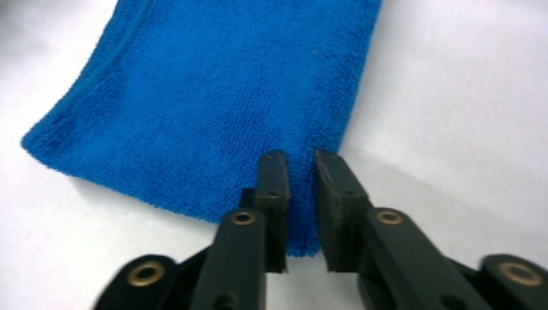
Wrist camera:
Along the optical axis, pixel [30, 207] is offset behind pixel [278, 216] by 3.0 inches.
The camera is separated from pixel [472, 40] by 5.0 inches.
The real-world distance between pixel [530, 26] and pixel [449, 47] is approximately 1.3 inches.
